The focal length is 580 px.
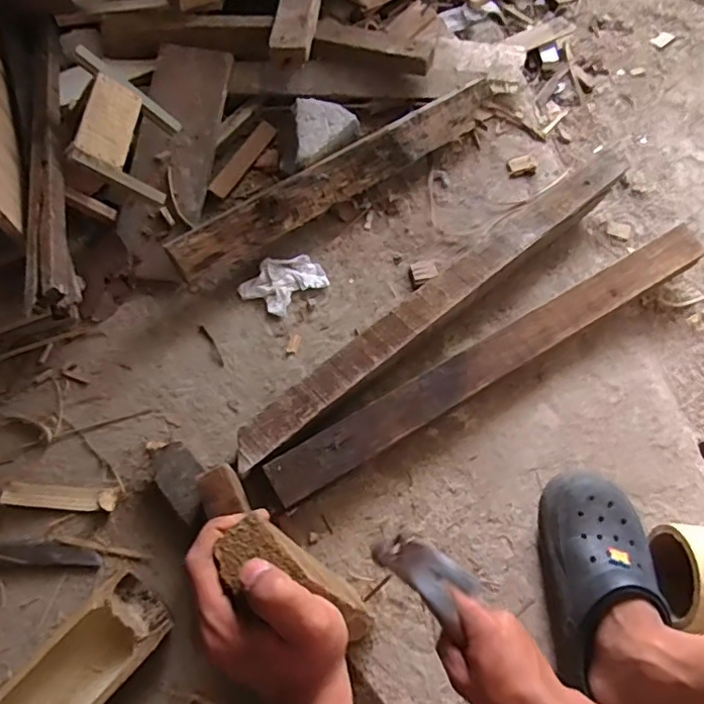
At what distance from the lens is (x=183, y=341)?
84.8 centimetres

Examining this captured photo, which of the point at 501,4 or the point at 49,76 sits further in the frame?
the point at 501,4

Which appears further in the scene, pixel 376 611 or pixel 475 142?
pixel 475 142

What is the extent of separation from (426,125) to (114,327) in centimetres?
57.6

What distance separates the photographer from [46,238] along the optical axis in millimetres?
669

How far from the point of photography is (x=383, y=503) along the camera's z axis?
2.448ft

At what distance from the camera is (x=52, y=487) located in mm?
760

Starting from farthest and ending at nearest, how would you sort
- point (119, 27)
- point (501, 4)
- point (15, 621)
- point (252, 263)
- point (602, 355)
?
point (501, 4) > point (119, 27) > point (252, 263) > point (602, 355) > point (15, 621)

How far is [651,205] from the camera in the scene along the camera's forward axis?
0.965 metres

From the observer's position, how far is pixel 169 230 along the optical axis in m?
0.890

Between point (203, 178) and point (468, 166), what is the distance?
435 mm

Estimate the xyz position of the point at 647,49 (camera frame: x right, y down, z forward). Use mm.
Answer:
(569, -581, 1113)

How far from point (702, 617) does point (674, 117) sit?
0.871m

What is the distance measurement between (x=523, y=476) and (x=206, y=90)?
77.9 cm

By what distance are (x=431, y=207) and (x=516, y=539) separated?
0.512 metres

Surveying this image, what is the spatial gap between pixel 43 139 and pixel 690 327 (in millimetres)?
969

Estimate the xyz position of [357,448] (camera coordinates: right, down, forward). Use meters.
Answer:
(0.006, 0.122, 0.729)

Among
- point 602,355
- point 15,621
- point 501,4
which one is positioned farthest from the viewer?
point 501,4

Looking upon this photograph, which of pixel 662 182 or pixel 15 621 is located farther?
pixel 662 182

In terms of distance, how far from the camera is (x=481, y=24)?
1.100 metres

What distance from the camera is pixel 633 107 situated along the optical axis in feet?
3.486

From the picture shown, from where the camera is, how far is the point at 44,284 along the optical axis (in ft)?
2.037

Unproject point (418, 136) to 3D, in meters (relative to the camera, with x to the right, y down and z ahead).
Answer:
(0.106, -0.343, 0.922)
